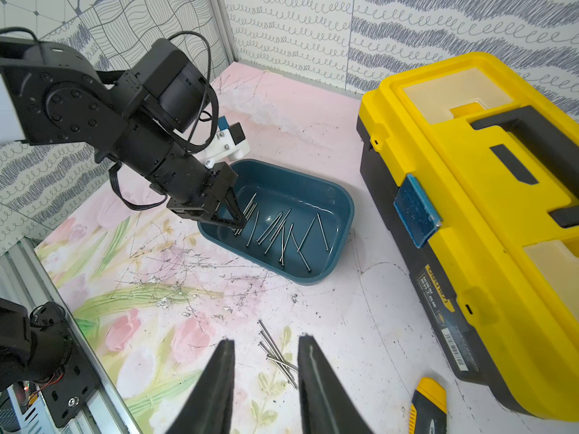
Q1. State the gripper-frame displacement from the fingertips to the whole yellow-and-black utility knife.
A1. 19.0 cm to the right, 22.6 cm down, 9.6 cm forward

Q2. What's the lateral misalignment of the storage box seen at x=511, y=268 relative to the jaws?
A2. 19.3 cm to the right

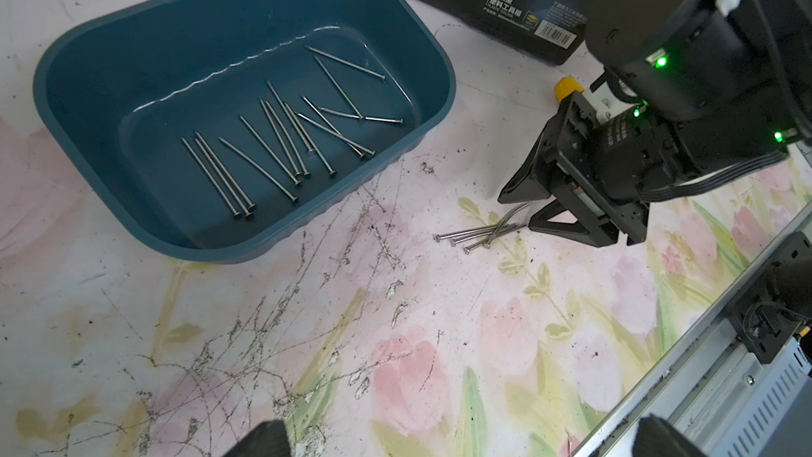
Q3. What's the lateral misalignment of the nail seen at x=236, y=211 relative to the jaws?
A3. 16.8 cm to the left

